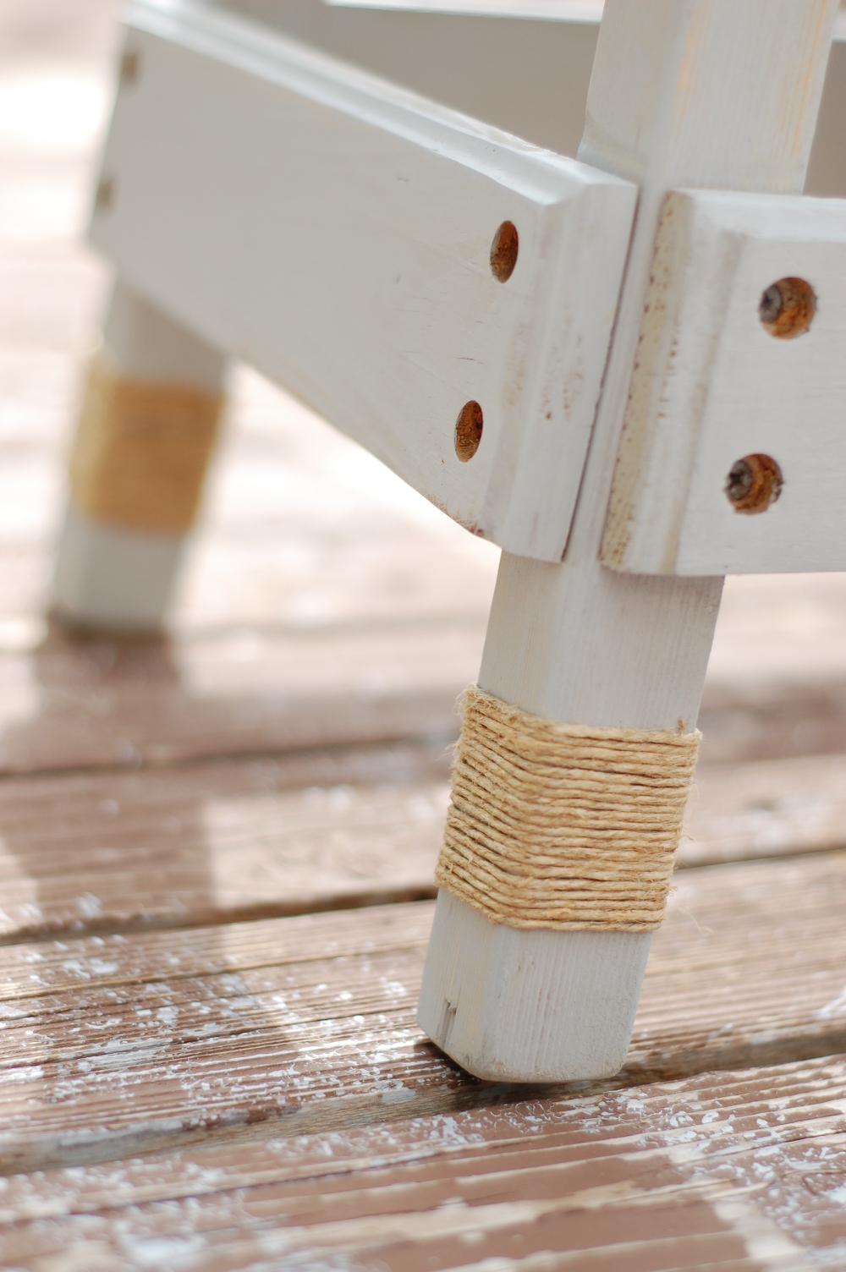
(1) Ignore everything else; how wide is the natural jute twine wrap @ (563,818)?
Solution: 4.3 centimeters, roughly.
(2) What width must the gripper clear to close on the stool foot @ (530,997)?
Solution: I'd estimate 3.4 centimeters.
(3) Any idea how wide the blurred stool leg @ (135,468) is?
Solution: Around 4.2 centimeters, I'd say.
